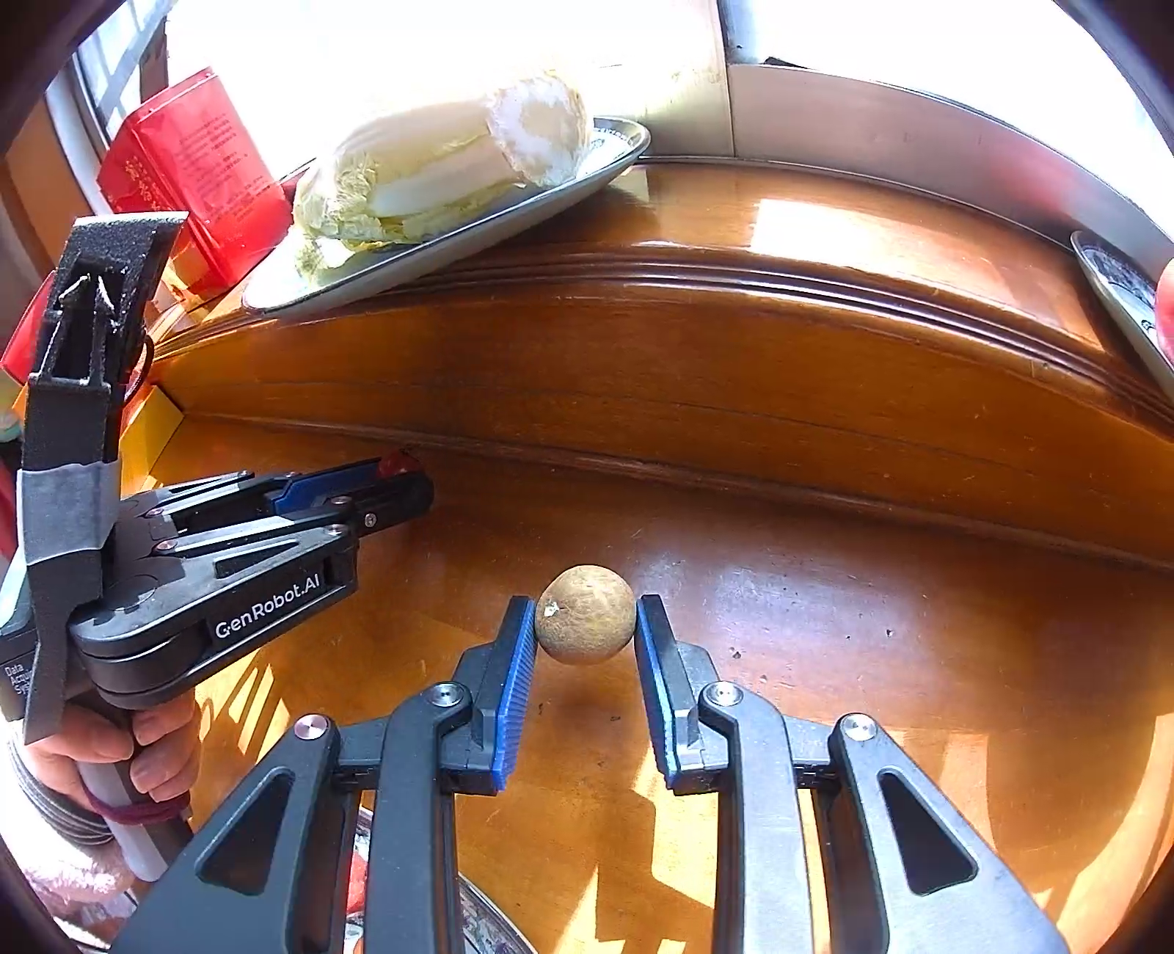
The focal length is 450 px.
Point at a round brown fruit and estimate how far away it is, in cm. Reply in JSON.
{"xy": [585, 615], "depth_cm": 10.7}
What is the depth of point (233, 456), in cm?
27.1
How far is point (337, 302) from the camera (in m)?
0.10
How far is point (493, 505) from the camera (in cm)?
19.4
